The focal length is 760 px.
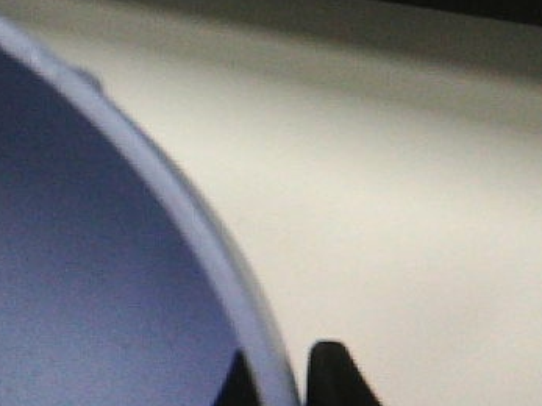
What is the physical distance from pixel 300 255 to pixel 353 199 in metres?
0.040

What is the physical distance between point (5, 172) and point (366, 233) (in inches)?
8.57

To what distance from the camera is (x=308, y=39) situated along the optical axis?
340 millimetres

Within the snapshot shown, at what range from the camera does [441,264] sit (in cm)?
34.4

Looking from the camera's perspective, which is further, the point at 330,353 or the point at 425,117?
the point at 425,117

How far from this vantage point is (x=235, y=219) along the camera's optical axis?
0.378 m

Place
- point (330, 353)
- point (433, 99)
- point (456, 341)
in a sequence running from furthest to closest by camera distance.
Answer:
1. point (456, 341)
2. point (433, 99)
3. point (330, 353)

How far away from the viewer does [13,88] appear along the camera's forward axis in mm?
141

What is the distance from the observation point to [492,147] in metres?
0.323

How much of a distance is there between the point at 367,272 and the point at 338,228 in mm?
25

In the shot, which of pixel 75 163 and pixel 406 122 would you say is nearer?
pixel 75 163

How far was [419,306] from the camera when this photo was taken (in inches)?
13.91

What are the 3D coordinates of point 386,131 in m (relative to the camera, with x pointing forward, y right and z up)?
(0.338, 0.052, 0.032)

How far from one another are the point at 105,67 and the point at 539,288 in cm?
23.1

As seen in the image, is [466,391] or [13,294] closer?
[13,294]

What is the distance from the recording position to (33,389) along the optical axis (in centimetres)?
16.7

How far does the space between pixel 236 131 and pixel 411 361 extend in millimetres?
137

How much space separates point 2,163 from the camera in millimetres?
160

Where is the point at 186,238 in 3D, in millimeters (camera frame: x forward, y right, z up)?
(152, -17, -7)

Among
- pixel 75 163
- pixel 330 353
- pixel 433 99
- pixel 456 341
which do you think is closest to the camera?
pixel 330 353

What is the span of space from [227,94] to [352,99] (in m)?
0.062

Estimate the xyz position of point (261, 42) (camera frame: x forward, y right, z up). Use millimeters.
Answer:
(349, -4, 73)

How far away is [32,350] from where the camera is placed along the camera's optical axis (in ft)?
0.554
